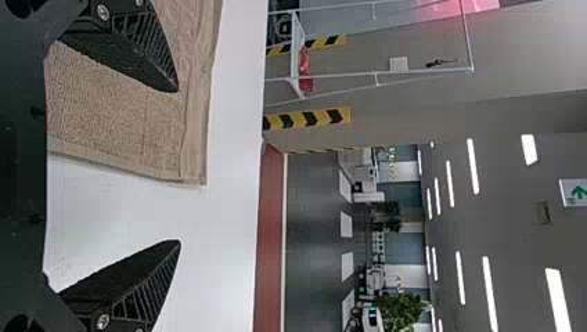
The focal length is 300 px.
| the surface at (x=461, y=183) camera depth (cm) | 703 |
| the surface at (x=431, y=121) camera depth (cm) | 223 |
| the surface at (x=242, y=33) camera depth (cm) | 54 |
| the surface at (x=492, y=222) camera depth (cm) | 507 |
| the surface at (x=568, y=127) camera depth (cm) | 232 |
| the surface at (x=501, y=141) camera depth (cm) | 445 |
